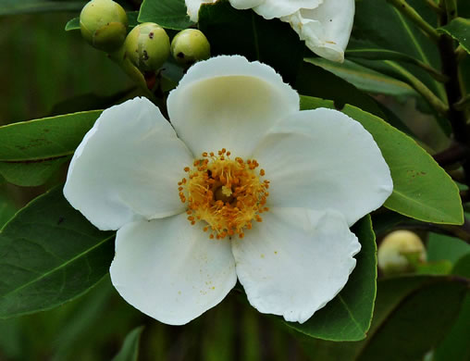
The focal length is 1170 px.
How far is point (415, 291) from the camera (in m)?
0.45
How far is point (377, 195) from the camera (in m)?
0.32
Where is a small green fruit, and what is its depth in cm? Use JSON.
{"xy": [147, 46], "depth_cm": 32.4}
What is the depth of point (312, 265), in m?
0.33
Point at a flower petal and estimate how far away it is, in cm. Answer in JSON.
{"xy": [324, 164], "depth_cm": 32.6}
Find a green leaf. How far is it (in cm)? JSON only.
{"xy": [408, 170], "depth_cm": 32.4}
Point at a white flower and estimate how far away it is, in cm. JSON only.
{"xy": [228, 192], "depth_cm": 35.1}
